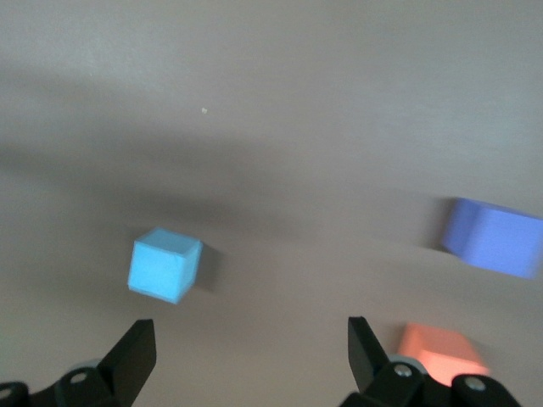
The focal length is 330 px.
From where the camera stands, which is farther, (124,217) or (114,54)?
(124,217)

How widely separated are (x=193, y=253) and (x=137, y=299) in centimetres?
13.1

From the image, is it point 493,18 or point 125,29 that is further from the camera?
point 125,29

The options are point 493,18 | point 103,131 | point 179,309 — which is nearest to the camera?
point 493,18

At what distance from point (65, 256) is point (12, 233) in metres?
0.085

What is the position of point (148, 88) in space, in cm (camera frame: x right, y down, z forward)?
(-15.0, -14.0, 39.3)

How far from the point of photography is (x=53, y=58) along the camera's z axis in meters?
0.400

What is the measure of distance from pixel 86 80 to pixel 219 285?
0.309m

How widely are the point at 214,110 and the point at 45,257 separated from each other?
0.326 metres

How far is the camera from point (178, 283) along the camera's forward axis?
380 millimetres

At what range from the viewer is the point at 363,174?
1.253 feet

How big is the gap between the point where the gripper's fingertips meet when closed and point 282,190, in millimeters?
249

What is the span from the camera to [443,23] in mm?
338

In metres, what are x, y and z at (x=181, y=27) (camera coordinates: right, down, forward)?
(-0.105, -0.203, 0.372)

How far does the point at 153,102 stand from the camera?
39.5 centimetres

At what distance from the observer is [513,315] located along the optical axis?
395 millimetres

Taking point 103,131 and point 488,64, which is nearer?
point 488,64

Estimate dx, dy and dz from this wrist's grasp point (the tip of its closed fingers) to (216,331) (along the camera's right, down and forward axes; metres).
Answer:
(-0.069, 0.118, 0.293)

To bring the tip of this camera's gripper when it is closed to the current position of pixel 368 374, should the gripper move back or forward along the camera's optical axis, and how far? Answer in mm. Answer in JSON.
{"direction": "back", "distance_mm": 48}

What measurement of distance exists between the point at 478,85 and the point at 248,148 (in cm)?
26.0

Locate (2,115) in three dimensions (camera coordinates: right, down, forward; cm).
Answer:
(-35.4, -11.7, 42.6)

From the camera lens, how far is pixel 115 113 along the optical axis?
405 millimetres

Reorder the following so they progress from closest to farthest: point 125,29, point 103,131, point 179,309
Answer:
point 125,29 → point 103,131 → point 179,309

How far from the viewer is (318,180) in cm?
39.1

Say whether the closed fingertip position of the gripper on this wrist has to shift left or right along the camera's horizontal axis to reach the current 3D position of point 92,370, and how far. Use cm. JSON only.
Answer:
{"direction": "left", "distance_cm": 5.0}

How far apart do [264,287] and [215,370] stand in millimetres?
155

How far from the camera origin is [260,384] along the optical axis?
467 mm
